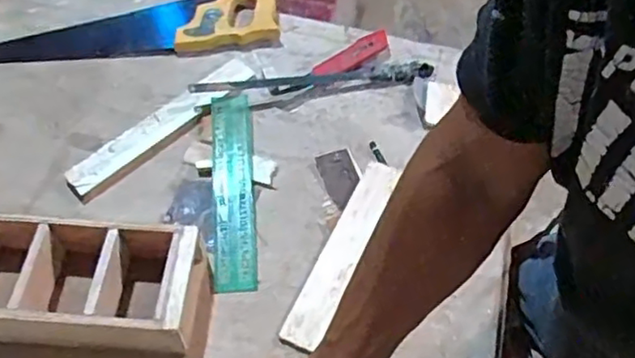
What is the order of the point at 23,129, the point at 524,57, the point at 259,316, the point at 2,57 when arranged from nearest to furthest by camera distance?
the point at 524,57 < the point at 259,316 < the point at 23,129 < the point at 2,57

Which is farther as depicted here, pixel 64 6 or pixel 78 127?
pixel 64 6

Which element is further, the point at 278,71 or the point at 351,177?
the point at 278,71

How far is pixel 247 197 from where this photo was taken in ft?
2.38

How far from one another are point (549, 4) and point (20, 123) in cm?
68.7

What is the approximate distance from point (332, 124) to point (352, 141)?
3.6cm

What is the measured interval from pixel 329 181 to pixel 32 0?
517 mm

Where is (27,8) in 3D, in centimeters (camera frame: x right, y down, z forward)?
(-40.5, -23.8, 92.0)

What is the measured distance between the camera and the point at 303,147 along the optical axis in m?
0.77

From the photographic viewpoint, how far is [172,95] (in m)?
0.83

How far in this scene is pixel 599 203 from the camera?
321 millimetres

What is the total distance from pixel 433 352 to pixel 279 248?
0.652ft

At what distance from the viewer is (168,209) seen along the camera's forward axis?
2.384ft

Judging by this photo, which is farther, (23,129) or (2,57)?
(2,57)

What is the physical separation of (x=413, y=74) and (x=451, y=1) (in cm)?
126.1

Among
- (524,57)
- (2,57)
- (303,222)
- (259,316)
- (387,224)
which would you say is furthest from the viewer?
(2,57)

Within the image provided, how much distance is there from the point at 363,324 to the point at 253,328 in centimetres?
21.6

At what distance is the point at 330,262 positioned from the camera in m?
0.67

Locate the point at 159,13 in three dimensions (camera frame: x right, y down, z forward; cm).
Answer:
(-21.6, -22.8, 89.7)

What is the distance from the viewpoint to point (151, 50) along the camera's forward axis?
876 mm

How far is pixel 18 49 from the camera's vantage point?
877mm

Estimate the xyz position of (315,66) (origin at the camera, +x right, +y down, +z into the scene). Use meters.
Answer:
(-0.002, -0.145, 0.826)

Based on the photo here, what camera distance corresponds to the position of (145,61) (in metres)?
0.86
